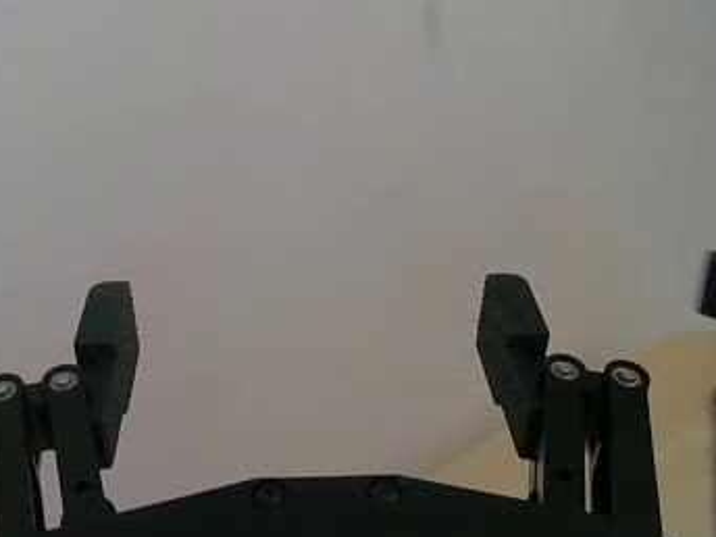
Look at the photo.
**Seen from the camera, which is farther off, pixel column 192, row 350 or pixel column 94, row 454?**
pixel column 192, row 350

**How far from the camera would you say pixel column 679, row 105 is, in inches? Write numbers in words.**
twenty-five inches

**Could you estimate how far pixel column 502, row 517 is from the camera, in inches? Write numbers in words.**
five inches

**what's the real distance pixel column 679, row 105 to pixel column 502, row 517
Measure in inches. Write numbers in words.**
twenty-three inches

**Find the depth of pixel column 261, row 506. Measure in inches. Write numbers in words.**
five inches

